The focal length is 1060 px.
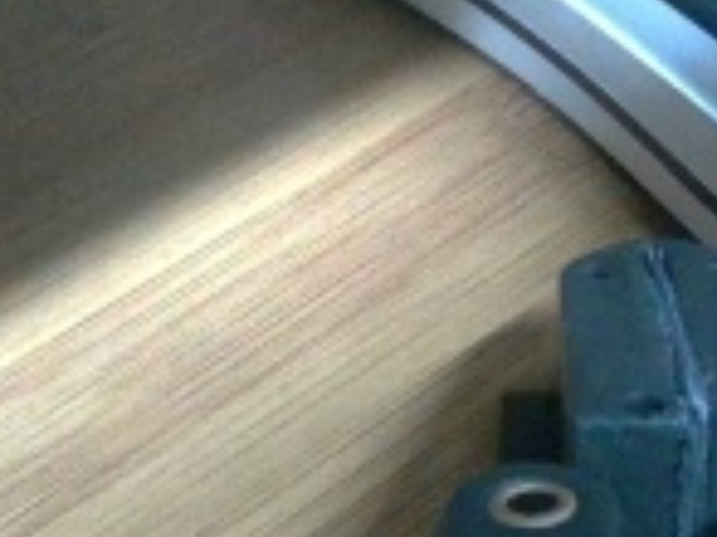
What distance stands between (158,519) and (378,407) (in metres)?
0.025

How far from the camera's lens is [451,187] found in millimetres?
133

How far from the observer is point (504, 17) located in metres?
0.139

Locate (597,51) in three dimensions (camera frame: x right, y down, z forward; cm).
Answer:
(3.0, -2.7, 13.0)

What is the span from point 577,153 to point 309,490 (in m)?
0.055

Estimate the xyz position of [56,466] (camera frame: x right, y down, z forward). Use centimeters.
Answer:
(-3.1, 2.1, 11.8)

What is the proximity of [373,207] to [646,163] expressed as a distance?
0.115ft

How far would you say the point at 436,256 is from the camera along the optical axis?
4.99 inches

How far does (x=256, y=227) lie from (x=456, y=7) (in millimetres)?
41

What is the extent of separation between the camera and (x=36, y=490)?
11.6 centimetres

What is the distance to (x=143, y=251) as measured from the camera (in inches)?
5.25

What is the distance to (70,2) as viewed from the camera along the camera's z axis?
163 millimetres

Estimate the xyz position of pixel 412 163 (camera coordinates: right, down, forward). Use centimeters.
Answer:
(0.7, -1.3, 13.6)

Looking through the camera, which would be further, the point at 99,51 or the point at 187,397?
the point at 99,51

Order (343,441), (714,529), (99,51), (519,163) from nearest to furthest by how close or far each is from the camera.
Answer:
1. (714,529)
2. (343,441)
3. (519,163)
4. (99,51)

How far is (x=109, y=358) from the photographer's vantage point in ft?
0.410

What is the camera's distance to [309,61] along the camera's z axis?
149mm

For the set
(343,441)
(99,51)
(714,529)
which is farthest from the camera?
(99,51)

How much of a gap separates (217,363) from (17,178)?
41 millimetres

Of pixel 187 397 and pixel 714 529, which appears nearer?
pixel 714 529

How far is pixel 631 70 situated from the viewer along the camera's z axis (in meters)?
0.127

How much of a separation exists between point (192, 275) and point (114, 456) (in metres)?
0.024

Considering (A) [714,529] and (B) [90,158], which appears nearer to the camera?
(A) [714,529]
